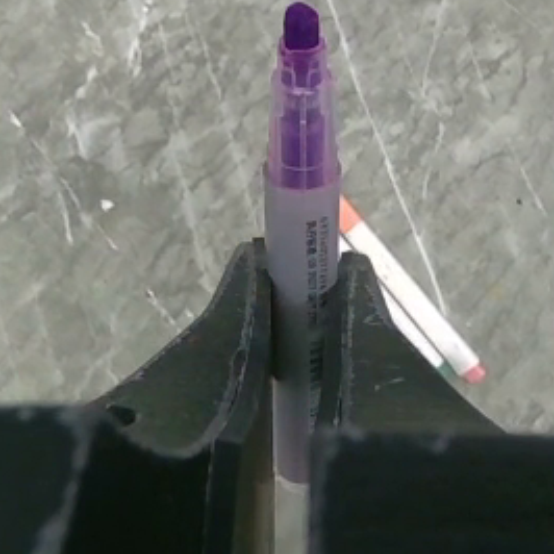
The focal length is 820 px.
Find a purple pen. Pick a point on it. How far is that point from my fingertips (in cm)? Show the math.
Where the fingertips would meet: pixel (316, 269), depth ≈ 14.9 cm
Purple pen: pixel (303, 175), depth ≈ 11.5 cm
Ahead = object depth - fingertip depth = 11.5 - 14.9 = -3.4 cm
Right of the fingertips ≈ -0.1 cm
Down from the fingertips ≈ -1.7 cm
Straight-line distance = sqrt(ahead^2 + right^2 + down^2) = sqrt((-3.4)^2 + (-0.1)^2 + (-1.7)^2) = 3.8 cm
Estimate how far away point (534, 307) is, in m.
0.413
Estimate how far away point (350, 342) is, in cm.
9.8
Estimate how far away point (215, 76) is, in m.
0.403
